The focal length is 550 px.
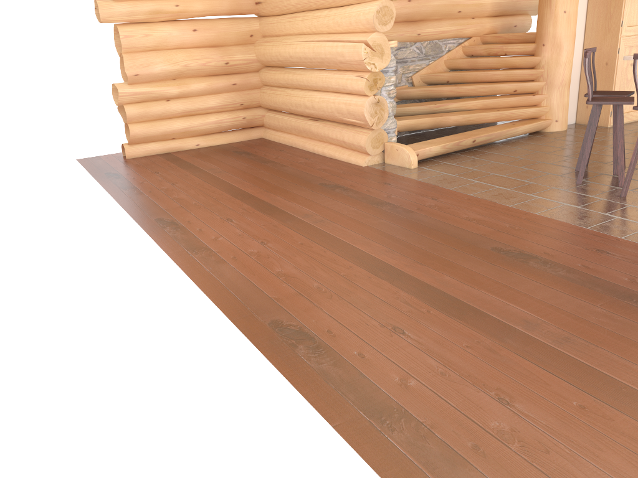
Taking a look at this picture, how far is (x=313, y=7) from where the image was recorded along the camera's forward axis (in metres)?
7.66

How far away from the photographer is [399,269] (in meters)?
4.07

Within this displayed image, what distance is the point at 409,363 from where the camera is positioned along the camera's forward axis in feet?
9.65

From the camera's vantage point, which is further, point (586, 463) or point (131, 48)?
point (131, 48)

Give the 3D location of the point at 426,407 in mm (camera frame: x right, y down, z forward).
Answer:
(504, 791, 2594)

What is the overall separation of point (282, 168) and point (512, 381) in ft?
16.7

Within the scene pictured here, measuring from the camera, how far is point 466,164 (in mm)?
6953

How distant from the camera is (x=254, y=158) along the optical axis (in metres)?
8.07

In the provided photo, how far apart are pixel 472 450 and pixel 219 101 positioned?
25.6ft

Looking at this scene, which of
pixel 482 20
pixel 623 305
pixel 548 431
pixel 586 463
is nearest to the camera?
pixel 586 463

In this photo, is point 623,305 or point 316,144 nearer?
point 623,305

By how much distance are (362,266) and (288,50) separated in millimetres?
4914

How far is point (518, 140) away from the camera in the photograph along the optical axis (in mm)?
8055

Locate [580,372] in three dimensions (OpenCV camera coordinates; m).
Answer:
(1.31, 0.67, 2.77)

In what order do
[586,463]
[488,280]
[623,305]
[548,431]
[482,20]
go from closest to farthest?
[586,463] → [548,431] → [623,305] → [488,280] → [482,20]

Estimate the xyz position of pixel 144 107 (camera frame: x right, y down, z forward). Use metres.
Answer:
(-2.69, -2.03, 8.53)

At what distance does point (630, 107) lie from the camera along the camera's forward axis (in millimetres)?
8779

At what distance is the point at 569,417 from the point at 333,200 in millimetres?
3713

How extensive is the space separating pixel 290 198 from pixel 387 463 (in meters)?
4.00

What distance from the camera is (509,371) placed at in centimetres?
282

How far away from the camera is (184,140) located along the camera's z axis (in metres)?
9.00

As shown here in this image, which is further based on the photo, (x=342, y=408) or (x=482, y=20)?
(x=482, y=20)

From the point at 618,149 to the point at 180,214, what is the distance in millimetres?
4503
